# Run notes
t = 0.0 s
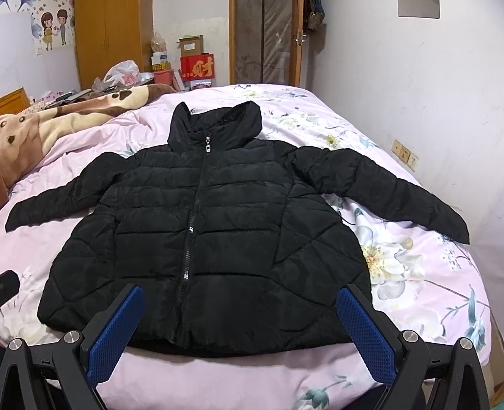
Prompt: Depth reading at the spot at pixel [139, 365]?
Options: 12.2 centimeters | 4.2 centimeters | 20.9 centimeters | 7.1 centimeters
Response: 20.9 centimeters

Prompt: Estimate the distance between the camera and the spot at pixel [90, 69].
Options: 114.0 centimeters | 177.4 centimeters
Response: 177.4 centimeters

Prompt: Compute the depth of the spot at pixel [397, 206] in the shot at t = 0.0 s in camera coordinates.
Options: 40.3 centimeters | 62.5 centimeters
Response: 40.3 centimeters

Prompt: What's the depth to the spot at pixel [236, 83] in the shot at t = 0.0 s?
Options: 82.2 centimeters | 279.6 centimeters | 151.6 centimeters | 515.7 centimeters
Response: 279.6 centimeters

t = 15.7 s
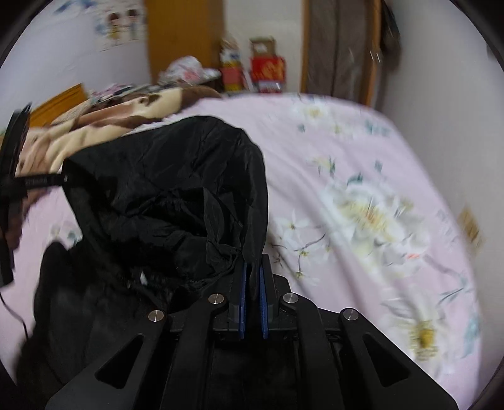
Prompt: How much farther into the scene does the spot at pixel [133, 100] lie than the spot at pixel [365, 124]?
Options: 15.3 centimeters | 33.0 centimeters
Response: 15.3 centimeters

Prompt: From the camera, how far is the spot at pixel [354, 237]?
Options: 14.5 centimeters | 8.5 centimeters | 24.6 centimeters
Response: 24.6 centimeters

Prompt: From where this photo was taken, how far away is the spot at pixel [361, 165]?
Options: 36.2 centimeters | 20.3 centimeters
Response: 36.2 centimeters

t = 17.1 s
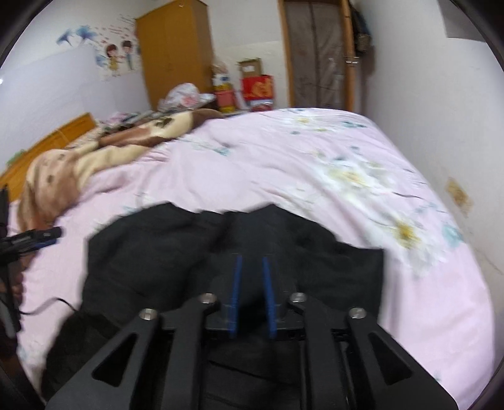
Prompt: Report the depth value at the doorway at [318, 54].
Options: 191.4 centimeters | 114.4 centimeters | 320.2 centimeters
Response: 191.4 centimeters

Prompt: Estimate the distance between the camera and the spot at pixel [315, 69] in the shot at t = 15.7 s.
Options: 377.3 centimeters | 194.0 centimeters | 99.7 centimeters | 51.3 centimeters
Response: 194.0 centimeters

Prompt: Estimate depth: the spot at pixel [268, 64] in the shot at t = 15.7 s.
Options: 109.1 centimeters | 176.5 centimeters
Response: 176.5 centimeters

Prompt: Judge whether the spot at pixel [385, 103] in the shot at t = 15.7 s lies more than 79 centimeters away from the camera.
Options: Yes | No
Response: Yes

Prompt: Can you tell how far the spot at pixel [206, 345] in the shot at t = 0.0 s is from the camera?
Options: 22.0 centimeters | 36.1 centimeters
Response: 22.0 centimeters

